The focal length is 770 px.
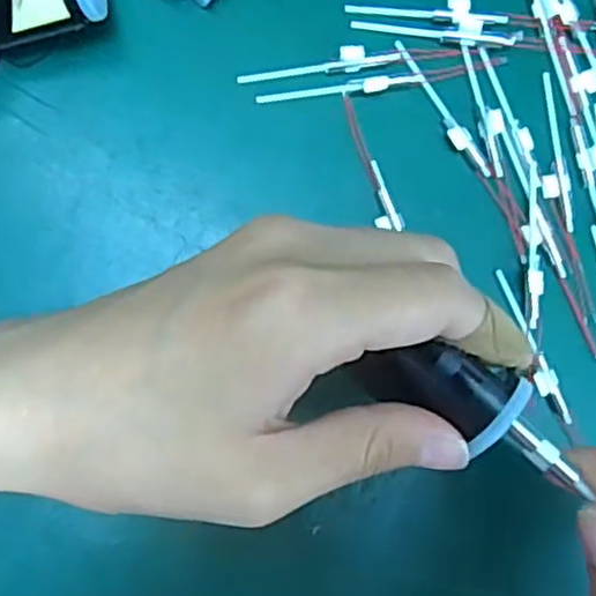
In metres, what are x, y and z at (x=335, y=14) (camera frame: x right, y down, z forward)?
(0.014, -0.105, 0.281)

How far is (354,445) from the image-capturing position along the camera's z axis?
0.608 ft

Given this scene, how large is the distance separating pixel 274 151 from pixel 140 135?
0.05 m

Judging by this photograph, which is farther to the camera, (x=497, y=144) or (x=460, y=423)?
(x=497, y=144)

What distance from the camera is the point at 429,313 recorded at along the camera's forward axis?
173 mm

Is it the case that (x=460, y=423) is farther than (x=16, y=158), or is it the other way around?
(x=16, y=158)

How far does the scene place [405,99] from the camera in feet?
0.92

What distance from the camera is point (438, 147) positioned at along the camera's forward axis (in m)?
0.28

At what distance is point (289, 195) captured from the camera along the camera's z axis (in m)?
0.28

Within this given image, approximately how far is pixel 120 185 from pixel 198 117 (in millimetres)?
37

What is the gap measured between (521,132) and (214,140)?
11.2 centimetres

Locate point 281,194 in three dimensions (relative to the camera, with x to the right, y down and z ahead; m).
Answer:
(-0.006, -0.037, 0.279)

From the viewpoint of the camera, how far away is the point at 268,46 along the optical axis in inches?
10.99

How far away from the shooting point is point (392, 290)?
0.17 m

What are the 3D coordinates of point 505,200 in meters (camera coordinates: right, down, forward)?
(0.076, -0.036, 0.279)

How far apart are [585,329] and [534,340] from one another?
0.02m

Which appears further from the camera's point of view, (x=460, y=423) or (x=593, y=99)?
(x=593, y=99)

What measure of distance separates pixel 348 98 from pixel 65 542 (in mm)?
182

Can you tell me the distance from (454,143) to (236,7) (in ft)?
0.31

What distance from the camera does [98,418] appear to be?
17.3 centimetres

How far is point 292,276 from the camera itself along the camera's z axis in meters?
0.16
